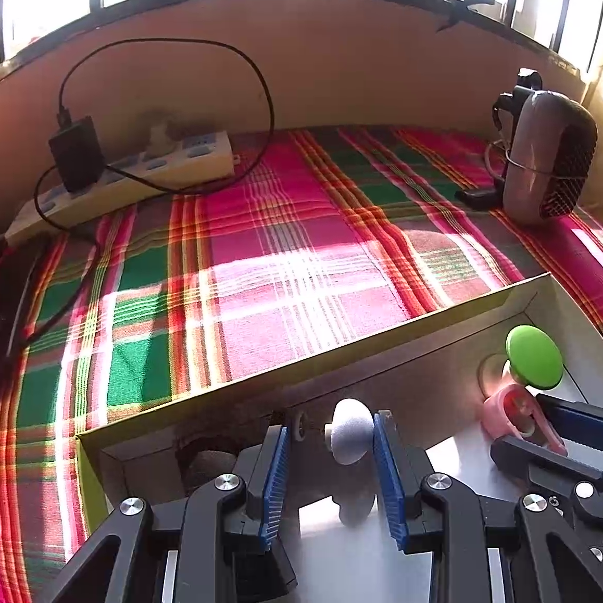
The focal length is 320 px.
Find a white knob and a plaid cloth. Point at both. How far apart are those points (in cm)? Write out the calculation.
White knob: pixel (351, 431), depth ~ 11.1 cm
Plaid cloth: pixel (253, 255), depth ~ 19.5 cm
Offset in the image plane ~ 10.2 cm
Depth offset = 19.5 - 11.1 = 8.4 cm
Distance = sqrt(offset in the image plane**2 + depth offset**2) = sqrt(10.2**2 + 8.4**2) = 13.2 cm
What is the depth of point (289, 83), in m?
0.297
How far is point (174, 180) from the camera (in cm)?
23.7
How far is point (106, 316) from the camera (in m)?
0.161
